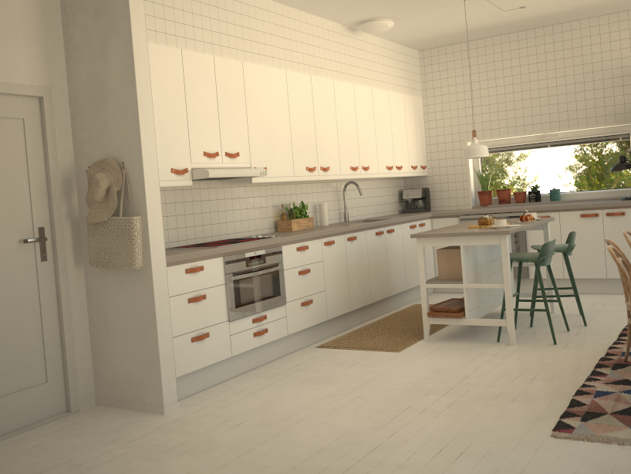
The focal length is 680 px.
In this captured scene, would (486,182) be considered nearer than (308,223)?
No

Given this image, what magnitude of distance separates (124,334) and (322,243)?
2.07 metres

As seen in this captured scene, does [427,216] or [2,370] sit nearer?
[2,370]

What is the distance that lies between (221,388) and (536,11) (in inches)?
192

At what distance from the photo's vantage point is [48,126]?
4.20 metres

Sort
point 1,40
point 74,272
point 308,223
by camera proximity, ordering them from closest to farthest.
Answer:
1. point 1,40
2. point 74,272
3. point 308,223

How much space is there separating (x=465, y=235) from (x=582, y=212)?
237 cm

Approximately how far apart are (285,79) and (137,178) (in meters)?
2.17

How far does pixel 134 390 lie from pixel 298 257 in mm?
1755

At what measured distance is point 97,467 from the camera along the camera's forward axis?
133 inches

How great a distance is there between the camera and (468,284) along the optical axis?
5264 mm

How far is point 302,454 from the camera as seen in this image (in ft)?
10.9

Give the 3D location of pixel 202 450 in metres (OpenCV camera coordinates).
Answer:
(-0.57, 1.07, 3.49)

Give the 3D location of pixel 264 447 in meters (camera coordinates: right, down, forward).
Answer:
(-0.25, 1.05, 3.45)

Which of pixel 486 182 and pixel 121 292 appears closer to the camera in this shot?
pixel 121 292

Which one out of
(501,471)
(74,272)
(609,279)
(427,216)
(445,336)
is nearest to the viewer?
(501,471)

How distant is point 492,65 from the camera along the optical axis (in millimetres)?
7833

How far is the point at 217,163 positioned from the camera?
5.04 metres

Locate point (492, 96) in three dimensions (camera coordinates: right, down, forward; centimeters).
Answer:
(206, -163, 787)

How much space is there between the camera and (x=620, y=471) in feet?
9.33

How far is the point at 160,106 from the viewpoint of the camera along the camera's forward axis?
180 inches

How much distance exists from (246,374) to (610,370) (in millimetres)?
2419

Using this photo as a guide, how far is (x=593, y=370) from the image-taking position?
4.26 metres
